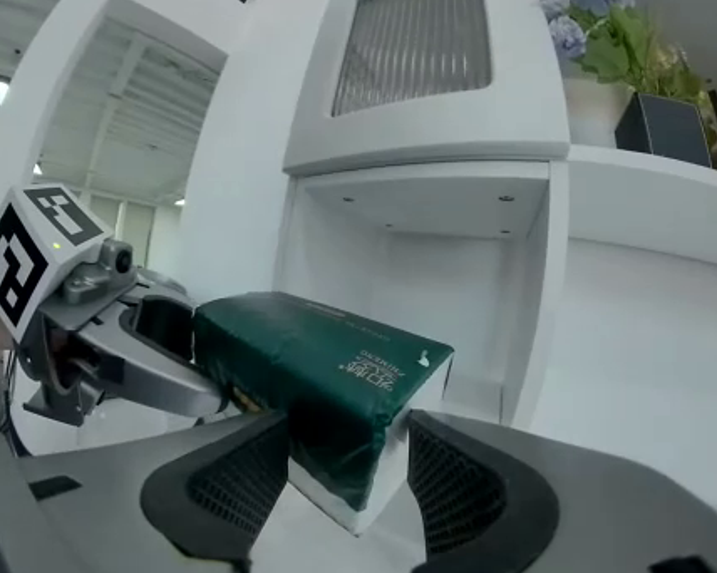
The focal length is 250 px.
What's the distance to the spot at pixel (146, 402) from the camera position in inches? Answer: 4.4 in.
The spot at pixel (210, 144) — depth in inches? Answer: 41.3 in.
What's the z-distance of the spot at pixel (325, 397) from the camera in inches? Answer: 3.9 in.
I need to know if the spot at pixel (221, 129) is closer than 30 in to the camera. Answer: No.
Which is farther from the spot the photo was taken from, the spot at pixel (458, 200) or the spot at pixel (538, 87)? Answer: The spot at pixel (458, 200).
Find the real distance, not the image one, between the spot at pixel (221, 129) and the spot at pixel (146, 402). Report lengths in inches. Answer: 51.7 in.
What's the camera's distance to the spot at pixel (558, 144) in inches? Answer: 5.8 in.
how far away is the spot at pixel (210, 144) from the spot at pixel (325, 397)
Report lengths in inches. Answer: 55.5 in.
